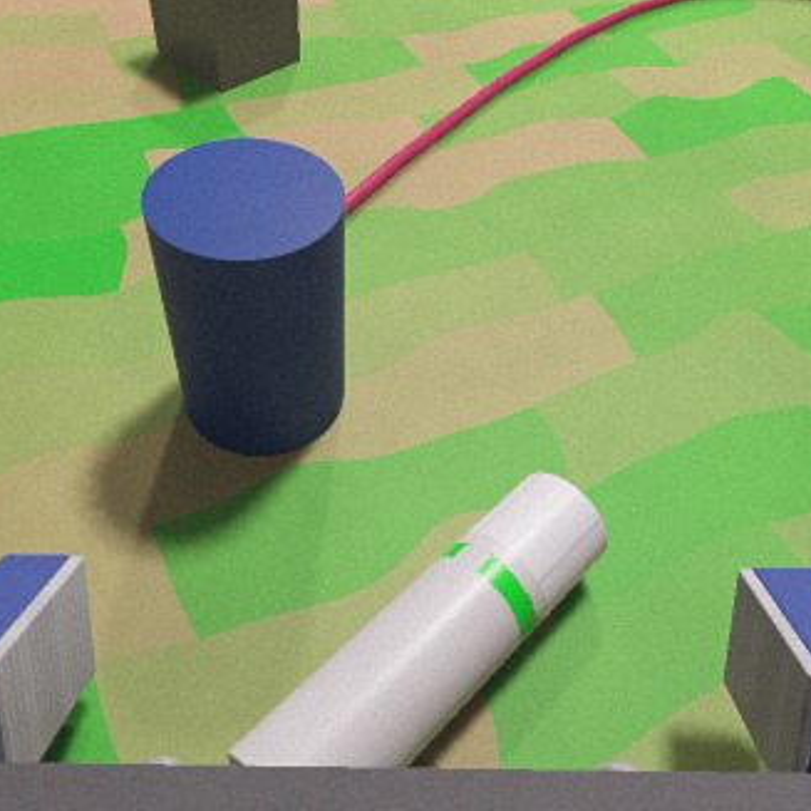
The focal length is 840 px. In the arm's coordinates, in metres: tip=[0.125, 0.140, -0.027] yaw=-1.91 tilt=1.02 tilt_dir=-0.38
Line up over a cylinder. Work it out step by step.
Cylinder: at (251, 288)
Going straight down, the gripper lands at: (412, 620)
Offset right in the picture ≈ -0.028 m
Offset up in the picture ≈ 0.040 m
Picture right, in the arm's axes = (cos(yaw), sin(yaw)) = (cos(-1.91), sin(-1.91)) = (-0.333, -0.943)
Picture up, in the arm's axes = (-sin(yaw), cos(yaw)) = (0.943, -0.333)
Move = offset right · picture right + offset up · picture up = -0.028 · (-0.333, -0.943) + 0.040 · (0.943, -0.333) = (0.047, 0.013) m
New position = tip + move = (0.125, 0.140) + (0.047, 0.013) = (0.172, 0.153) m
Distance to move = √(0.047² + 0.013²) = 0.049 m
Lined up already (within 0.02 m)? 0.049 ≥ 0.02, so no
